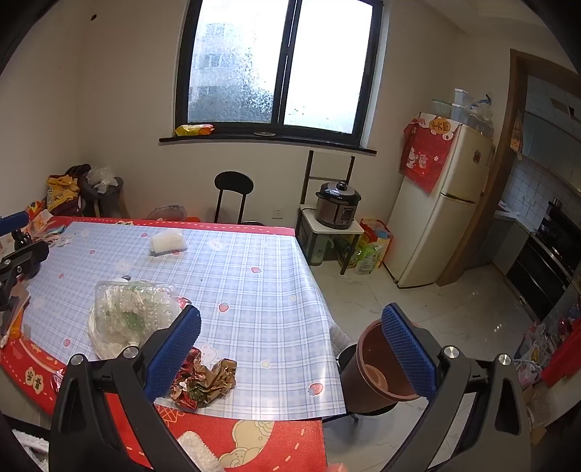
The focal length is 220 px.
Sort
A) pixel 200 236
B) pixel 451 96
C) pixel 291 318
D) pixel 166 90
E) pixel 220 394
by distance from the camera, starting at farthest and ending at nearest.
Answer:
pixel 451 96
pixel 166 90
pixel 200 236
pixel 291 318
pixel 220 394

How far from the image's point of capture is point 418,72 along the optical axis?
1164 millimetres

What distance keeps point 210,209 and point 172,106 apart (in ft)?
2.677

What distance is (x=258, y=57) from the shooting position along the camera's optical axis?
1.133m

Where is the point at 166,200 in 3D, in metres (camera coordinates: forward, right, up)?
(1.458, -0.911, 0.299)

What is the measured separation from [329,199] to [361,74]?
3.611 ft

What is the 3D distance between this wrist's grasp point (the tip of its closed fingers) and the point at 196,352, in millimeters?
338

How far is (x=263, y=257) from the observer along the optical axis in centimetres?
68.7

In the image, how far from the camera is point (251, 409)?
0.324m

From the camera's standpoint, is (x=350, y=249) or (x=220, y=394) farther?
(x=350, y=249)

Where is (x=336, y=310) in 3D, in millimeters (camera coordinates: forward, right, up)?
(1449, 324, -472)

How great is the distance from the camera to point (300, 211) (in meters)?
1.693

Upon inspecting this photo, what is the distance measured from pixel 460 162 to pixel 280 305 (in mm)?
1390

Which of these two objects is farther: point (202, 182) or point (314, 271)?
point (314, 271)

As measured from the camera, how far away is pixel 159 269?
0.580 meters

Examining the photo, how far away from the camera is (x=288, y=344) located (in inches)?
17.63

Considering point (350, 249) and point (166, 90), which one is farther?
point (350, 249)

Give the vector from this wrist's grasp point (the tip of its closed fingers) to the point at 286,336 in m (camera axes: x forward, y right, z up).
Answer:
(0.338, -0.008, -0.174)

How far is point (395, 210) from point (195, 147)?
1.633 m

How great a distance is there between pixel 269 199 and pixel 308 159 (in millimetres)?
423

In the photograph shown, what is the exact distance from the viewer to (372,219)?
6.450 feet

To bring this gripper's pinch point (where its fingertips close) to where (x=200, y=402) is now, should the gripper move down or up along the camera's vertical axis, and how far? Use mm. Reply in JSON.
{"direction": "down", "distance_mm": 249}

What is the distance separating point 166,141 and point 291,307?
4.462 ft

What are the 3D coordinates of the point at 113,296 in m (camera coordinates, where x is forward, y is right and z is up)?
(0.311, -0.325, -0.103)

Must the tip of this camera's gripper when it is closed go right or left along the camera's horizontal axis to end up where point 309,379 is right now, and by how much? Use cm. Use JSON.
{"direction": "right", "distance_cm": 3.8}

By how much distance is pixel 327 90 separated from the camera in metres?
1.378

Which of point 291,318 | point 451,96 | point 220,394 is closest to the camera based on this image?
point 220,394
